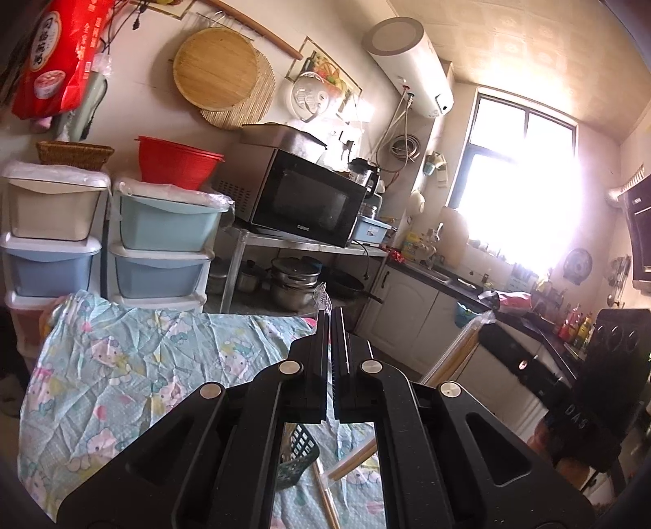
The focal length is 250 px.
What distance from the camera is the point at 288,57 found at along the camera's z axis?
892 millimetres

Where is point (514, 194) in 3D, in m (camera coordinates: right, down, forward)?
(1.676, -0.577, 1.691)

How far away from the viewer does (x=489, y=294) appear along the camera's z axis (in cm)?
137.4

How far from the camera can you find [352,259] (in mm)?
1810

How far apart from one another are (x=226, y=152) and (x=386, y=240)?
1.247m

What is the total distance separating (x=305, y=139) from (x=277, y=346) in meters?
0.649

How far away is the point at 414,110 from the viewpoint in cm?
168.6

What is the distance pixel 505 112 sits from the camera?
168.5 centimetres

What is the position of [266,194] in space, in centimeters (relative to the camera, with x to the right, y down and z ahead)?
(-18.2, -20.5, 75.5)

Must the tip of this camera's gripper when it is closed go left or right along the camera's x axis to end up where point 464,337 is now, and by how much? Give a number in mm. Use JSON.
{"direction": "right", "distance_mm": 92}

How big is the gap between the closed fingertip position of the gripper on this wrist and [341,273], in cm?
160.8

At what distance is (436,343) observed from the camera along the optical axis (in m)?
1.465

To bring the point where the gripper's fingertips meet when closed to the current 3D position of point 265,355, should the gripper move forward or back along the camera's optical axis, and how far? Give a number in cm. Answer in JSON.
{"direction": "forward", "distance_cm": 42.2}

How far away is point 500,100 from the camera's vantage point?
1.675 meters

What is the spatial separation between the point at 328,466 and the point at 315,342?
37.3 cm

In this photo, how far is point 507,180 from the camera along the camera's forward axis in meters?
1.734

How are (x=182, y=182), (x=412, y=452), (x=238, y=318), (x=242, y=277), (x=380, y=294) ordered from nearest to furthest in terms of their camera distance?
(x=412, y=452) → (x=182, y=182) → (x=238, y=318) → (x=242, y=277) → (x=380, y=294)

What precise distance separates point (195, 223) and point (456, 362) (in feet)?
2.191

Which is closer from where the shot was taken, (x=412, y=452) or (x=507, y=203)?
(x=412, y=452)

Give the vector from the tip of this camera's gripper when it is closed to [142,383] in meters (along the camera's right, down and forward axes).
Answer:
(-0.320, 0.184, 0.184)

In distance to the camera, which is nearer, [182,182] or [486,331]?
[486,331]

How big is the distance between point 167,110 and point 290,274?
0.839 m

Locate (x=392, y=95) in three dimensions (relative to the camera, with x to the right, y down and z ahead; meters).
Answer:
(0.524, -1.281, 1.606)

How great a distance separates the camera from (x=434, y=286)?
1.497 m

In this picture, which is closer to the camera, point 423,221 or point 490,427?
point 490,427

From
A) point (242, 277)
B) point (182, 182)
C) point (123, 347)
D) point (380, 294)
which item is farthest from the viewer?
point (380, 294)

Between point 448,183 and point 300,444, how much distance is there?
218.6 cm
